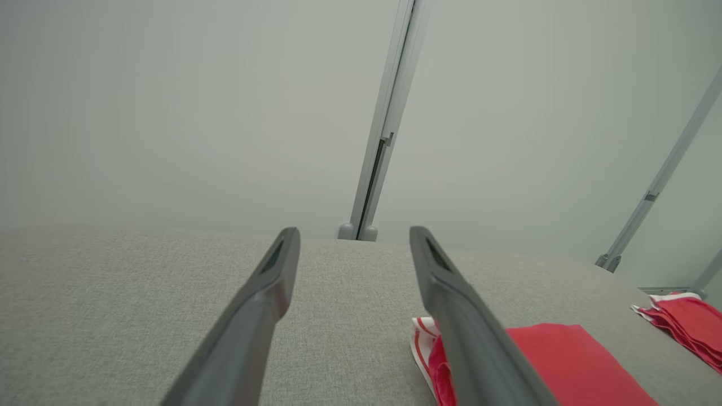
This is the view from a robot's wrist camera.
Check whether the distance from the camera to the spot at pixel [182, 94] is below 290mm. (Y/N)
N

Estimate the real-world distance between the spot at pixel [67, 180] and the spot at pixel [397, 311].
About 765mm apart.

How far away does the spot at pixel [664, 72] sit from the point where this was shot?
The camera is 759mm from the spot at pixel [664, 72].

